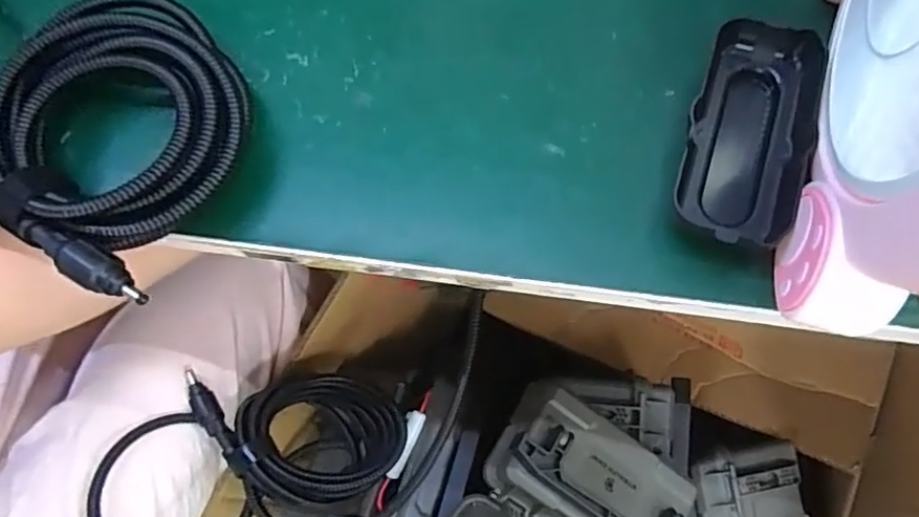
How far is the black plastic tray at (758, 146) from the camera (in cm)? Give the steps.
Opposite edges: (774, 25), (729, 243)
Physical size ≈ 10.3 cm
Size in pixels = sqrt((774 - 729)^2 + (243 - 25)^2) = 223 px
Focal length ≈ 620 px
Distance = focal length * physical size / size in pixels = 620 * 10.3 / 223 = 28.6 cm
